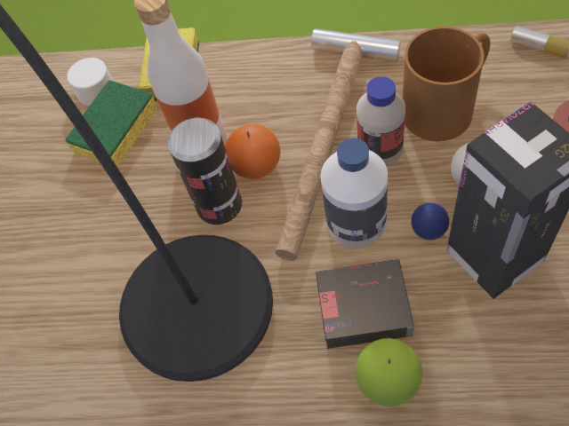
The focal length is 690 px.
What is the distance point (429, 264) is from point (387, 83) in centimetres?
19.5

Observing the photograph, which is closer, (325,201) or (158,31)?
(158,31)

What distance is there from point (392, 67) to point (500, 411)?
0.44m

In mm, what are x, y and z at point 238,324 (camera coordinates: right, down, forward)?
(-46, 112, 692)

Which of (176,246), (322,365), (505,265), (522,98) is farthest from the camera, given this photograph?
(522,98)

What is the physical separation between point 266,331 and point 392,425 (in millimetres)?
154

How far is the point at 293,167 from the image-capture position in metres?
0.80

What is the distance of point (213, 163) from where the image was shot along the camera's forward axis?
67.7cm

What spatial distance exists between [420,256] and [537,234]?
0.469ft

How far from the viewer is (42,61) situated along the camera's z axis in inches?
16.99

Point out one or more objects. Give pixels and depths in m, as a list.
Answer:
- battery [540,42]: 0.832 m
- box [364,303]: 0.679 m

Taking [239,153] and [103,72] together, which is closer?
[239,153]

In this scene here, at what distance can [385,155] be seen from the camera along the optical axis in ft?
2.53

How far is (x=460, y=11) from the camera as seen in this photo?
1.97m

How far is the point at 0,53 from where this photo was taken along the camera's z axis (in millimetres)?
2100

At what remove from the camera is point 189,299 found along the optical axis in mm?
697

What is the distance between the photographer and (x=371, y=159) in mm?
659

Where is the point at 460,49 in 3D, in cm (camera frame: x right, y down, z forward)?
(19.7, -18.4, 76.8)
